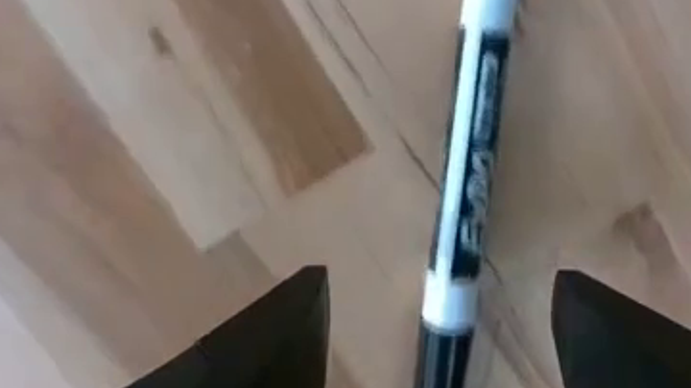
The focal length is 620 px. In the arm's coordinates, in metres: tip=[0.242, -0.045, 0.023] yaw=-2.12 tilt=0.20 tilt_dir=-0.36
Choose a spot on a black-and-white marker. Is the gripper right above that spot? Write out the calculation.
Black-and-white marker: pixel (465, 189)
Where the gripper would land: (451, 275)
Gap right in the image: about 0.003 m
Gap up in the image: about 0.018 m
Image right, in the arm's axes = (cos(yaw), sin(yaw)) = (cos(-2.12), sin(-2.12)) = (-0.522, -0.853)
Image up, in the arm's axes = (-sin(yaw), cos(yaw)) = (0.853, -0.522)
Move = gap right * image right + gap up * image up = 0.003 * (-0.522, -0.853) + 0.018 * (0.853, -0.522) = (0.014, -0.012) m
New position = tip + move = (0.242, -0.045) + (0.014, -0.012) = (0.256, -0.057) m
Length of the move = sqrt(0.014^2 + (-0.012)^2) = 0.018 m
Lined up (within 0.02 m)? 0.018 < 0.02, so yes
